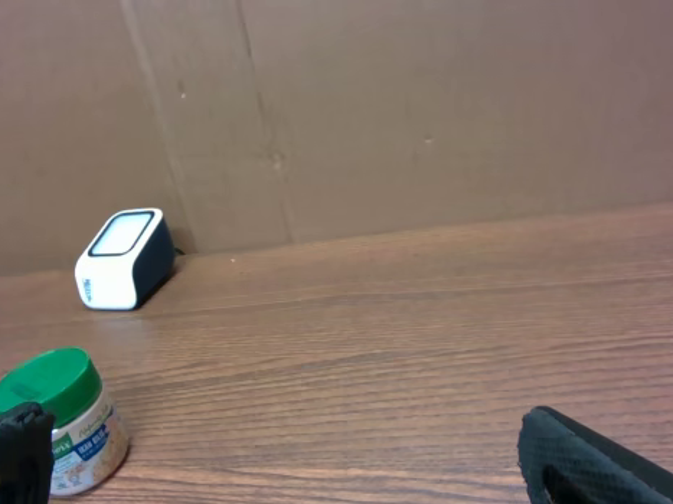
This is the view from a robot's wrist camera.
**0.06 m of clearance, enough for the white barcode scanner?**
Nope.

**Which is the far one, the label at pixel (88, 441) or the white barcode scanner?**
white barcode scanner

**Compute the depth of the jar in camera coordinates. [meters] A rough figure will do.**
0.31

